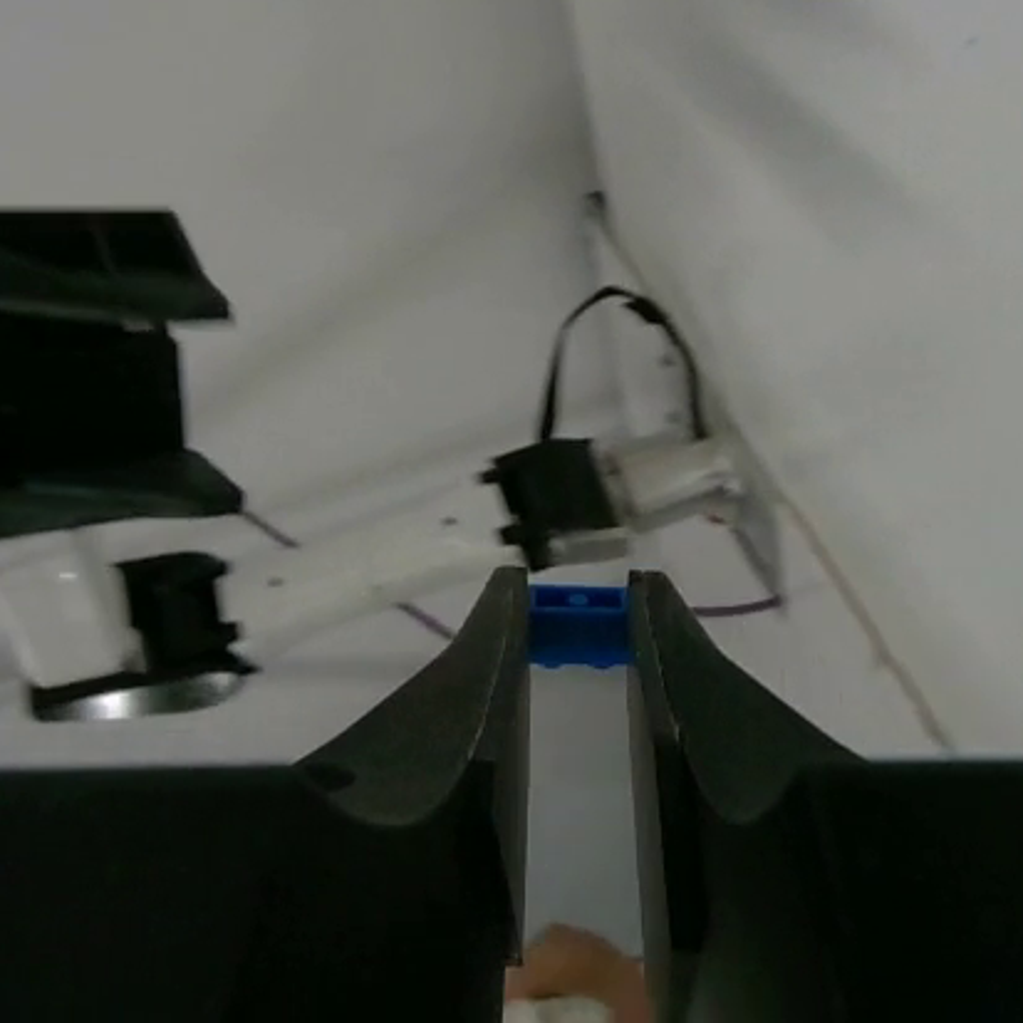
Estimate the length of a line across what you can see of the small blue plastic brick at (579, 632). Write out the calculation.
True size ~ 1.1 cm
Opposite edges: (579, 588), (579, 665)
Size in the image = 665 - 588 = 77 px
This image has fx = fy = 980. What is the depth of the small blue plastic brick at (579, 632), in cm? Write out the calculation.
Depth = focal length * true size / size in the image = 980 * 1.1 / 77 = 14.0 cm
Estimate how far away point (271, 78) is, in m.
0.778
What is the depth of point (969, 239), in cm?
30.7
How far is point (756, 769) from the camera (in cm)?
7.3
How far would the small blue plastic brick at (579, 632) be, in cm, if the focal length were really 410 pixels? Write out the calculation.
Depth = focal length * true size / size in the image = 410 * 1.1 / 77 = 5.9 cm
